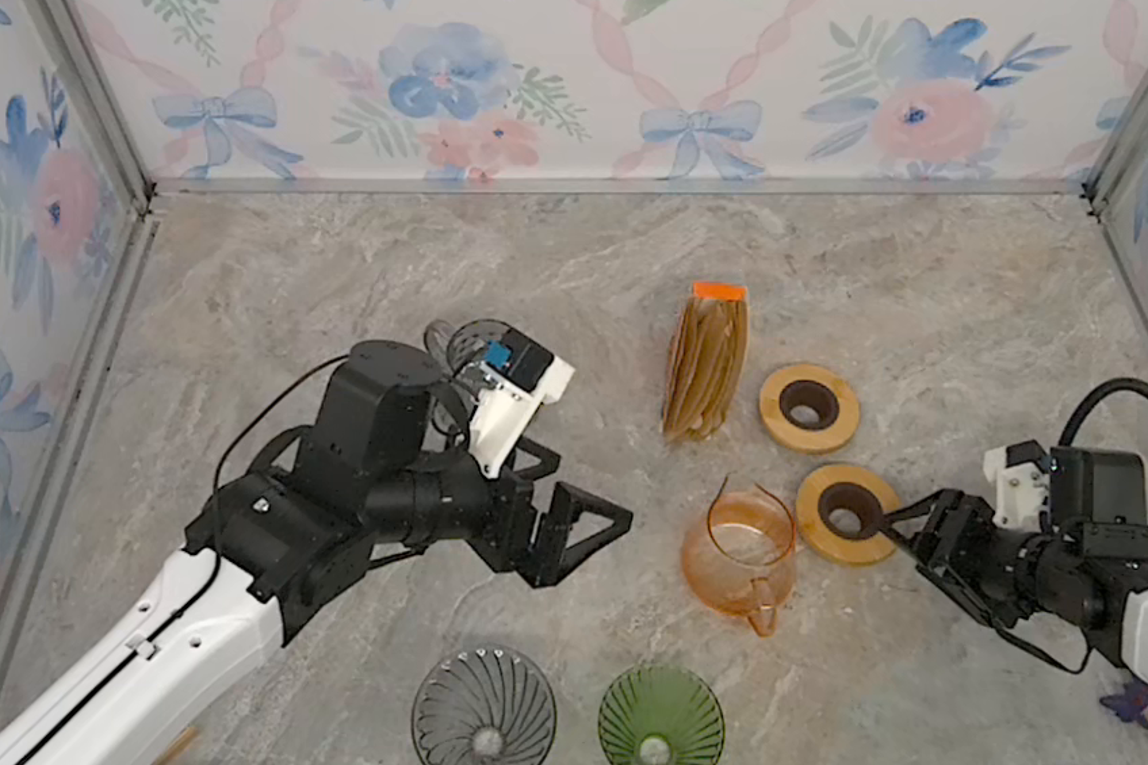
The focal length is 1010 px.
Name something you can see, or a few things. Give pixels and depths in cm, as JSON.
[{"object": "green glass dripper", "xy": [659, 730], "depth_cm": 82.7}, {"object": "orange glass carafe", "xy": [731, 567], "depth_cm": 95.2}, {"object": "grey glass dripper", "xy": [486, 720], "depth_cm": 82.3}]
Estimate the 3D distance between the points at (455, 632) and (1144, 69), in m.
0.978
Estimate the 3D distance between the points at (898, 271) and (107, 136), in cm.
94.0
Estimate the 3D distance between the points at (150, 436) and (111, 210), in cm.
36.8
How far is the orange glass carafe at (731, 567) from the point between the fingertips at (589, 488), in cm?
28.1
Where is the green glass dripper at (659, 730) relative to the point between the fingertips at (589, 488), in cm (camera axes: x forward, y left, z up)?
9.0, -6.0, -21.6
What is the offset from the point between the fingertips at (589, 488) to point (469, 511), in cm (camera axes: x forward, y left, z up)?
-8.7, 8.0, 0.2
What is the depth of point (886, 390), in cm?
106.6
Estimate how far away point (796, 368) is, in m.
1.067
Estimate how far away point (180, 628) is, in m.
0.495
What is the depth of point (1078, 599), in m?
0.670
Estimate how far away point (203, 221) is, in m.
1.222
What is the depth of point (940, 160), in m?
1.271
